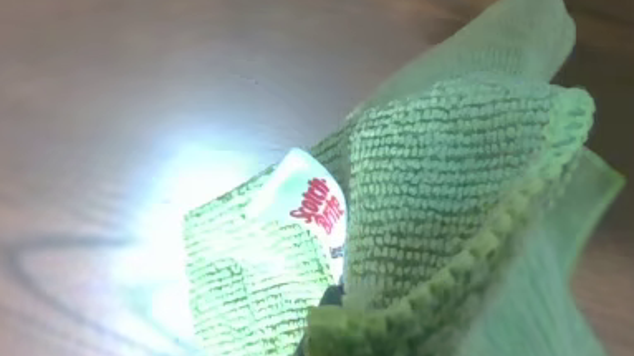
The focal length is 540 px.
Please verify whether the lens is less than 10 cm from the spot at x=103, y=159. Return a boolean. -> False
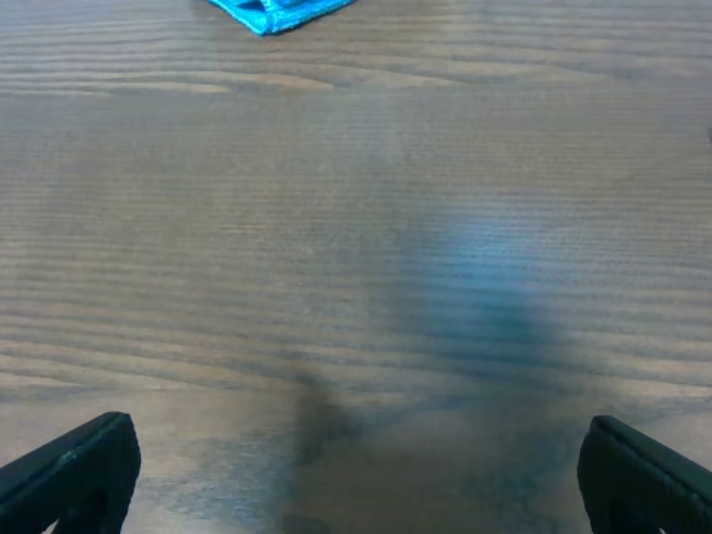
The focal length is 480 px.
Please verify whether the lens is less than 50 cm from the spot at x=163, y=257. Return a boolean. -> True
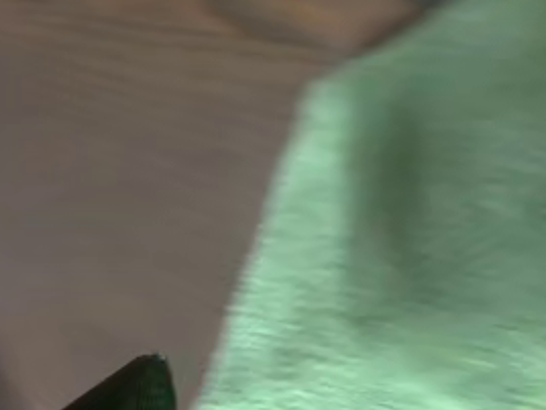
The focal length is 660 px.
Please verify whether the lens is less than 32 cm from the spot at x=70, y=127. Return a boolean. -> True
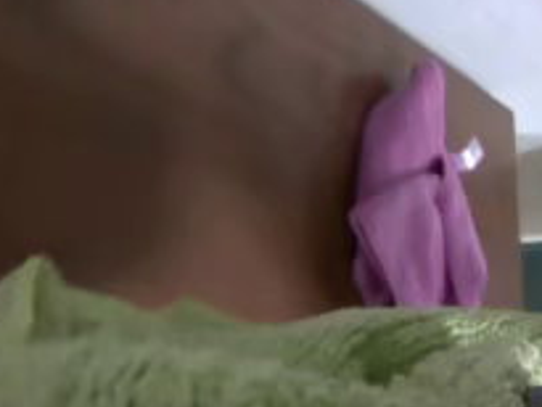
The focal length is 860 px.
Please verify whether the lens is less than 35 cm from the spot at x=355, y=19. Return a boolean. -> False
